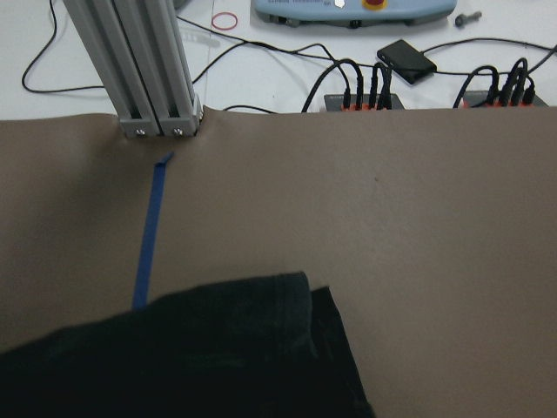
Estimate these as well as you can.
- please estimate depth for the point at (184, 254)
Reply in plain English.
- I'd estimate 0.309 m.
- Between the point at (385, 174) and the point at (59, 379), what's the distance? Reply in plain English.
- About 0.276 m, straight-line.
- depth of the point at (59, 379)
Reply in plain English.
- The point at (59, 379) sits about 0.232 m away.
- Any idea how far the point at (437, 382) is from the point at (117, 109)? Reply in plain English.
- Approximately 0.315 m.
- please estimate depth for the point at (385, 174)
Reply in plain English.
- 0.345 m.
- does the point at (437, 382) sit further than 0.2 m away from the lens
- yep
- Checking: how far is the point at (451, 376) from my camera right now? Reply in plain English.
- Around 0.264 m.
